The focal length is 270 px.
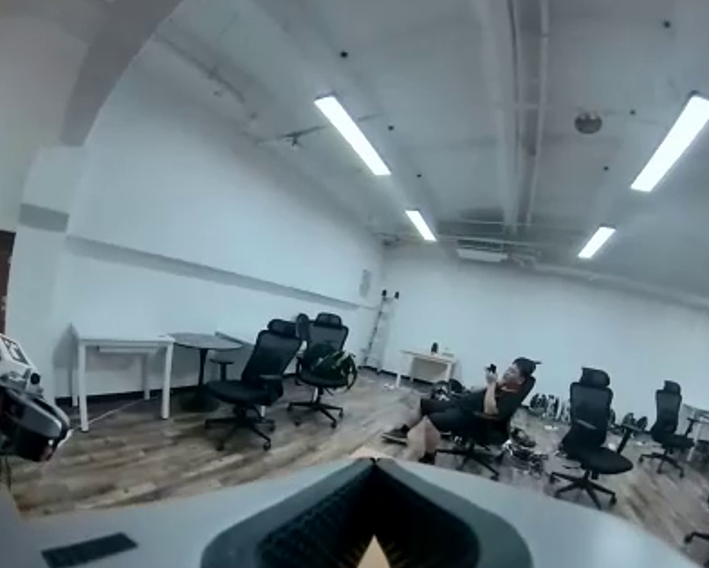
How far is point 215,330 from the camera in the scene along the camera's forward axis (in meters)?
3.163

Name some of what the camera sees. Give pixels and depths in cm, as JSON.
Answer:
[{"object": "room stand black office chairs", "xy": [273, 363], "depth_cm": 250.3}]

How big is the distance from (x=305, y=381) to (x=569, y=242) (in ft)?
16.194

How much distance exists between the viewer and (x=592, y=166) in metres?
2.668

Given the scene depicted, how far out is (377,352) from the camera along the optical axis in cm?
605.7

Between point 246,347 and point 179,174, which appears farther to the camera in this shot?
point 246,347

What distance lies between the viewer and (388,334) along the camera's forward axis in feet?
19.742

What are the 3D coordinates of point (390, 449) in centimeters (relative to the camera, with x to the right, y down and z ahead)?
(33.9, 162.5, 233.8)

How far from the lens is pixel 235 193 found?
10.332 ft

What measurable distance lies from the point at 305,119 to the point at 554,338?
17.417ft

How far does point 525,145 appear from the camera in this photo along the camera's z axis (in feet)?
8.947

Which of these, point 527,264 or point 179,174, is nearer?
point 179,174

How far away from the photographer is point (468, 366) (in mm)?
4957

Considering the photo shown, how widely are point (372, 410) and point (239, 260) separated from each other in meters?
2.632

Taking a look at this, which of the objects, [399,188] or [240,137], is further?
[399,188]

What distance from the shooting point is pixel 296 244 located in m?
4.141

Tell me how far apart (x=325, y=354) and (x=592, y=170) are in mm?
4183

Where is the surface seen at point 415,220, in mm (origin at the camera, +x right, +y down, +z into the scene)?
(931, -990, 4142)
